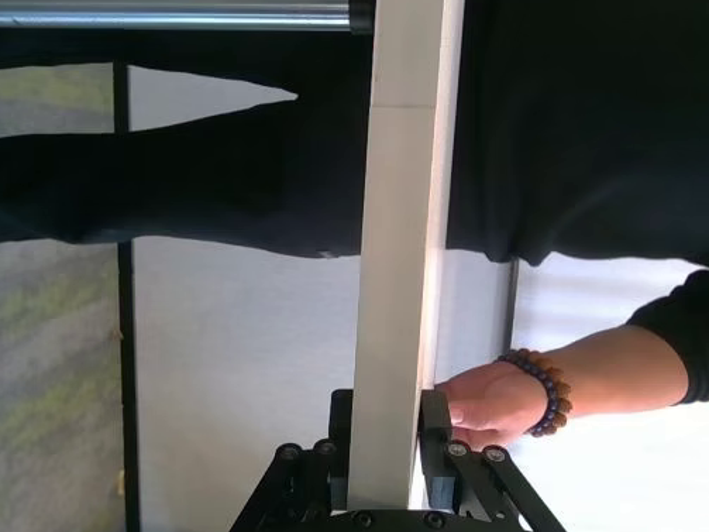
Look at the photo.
(1) Roughly how far is pixel (346, 199) from pixel (550, 13) in the actual scene, in centimeters? No need to be exact. Tell me briefly.
Solution: roughly 27 centimetres
(2) Please report the distance between the lens and pixel (20, 219). In centimeters, please. No need to be exact. Tell me briefly.
Solution: 72 centimetres, roughly.
(3) Calculate the distance from pixel (234, 165) to pixel (454, 343). In centimeters, please. No need to be exact. Tell me briefly.
Solution: That's roughly 84 centimetres.
(4) Please compare pixel (346, 199) and pixel (140, 19) and say which is nearer to the camera. Tell me briefly.
Solution: Pixel (140, 19) is nearer the lens.
(5) Does pixel (454, 343) fall at a range of less than 60 centimetres from the camera?
Solution: nope
